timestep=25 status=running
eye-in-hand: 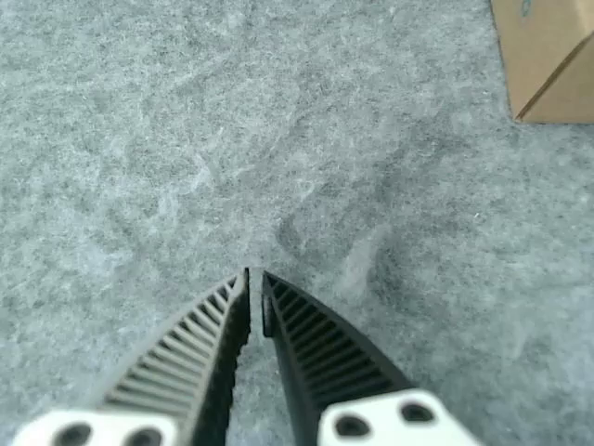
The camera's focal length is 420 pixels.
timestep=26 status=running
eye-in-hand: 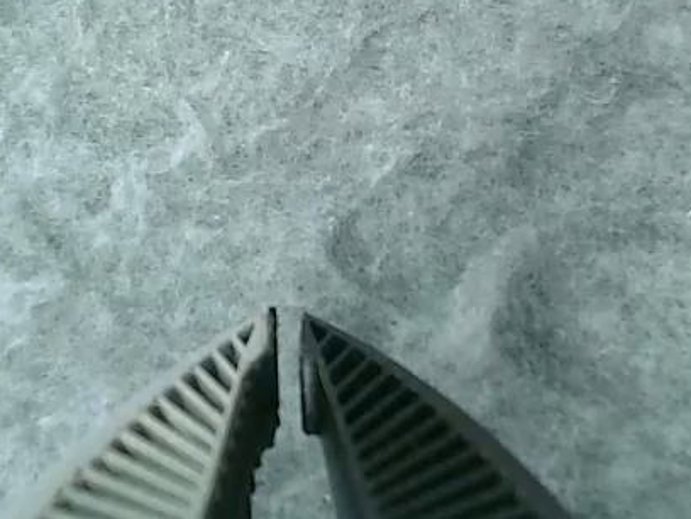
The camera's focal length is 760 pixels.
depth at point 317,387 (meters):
0.118
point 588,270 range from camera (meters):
0.156
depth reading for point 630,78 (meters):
0.168
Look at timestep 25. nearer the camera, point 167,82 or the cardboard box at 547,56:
cardboard box at 547,56
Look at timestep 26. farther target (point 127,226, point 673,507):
point 127,226
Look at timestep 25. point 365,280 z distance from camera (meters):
0.152
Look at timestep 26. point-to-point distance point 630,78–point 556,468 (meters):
0.086
